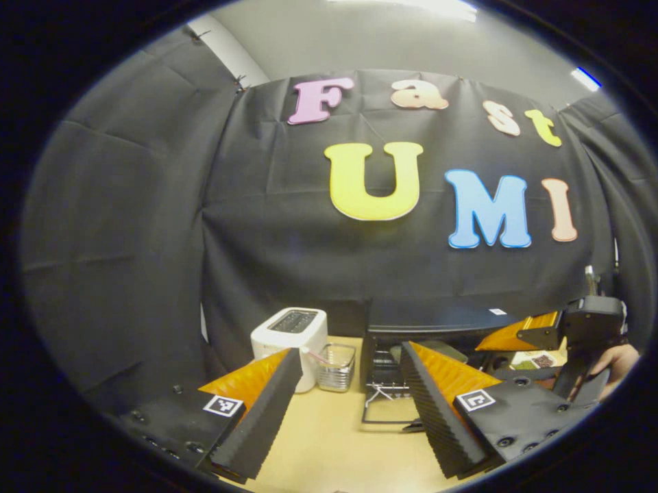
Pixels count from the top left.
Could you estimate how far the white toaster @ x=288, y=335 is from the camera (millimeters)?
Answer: 409 millimeters
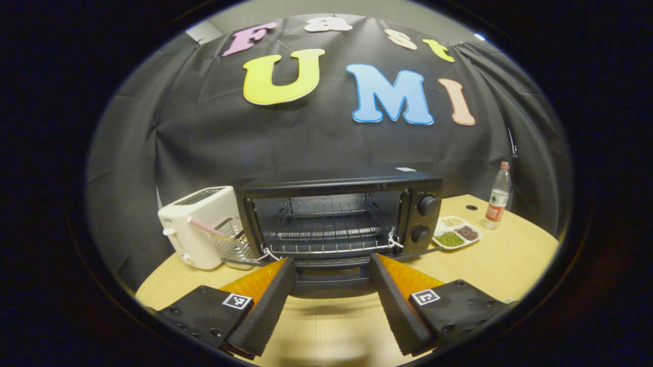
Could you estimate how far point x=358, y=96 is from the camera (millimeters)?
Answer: 508 millimeters
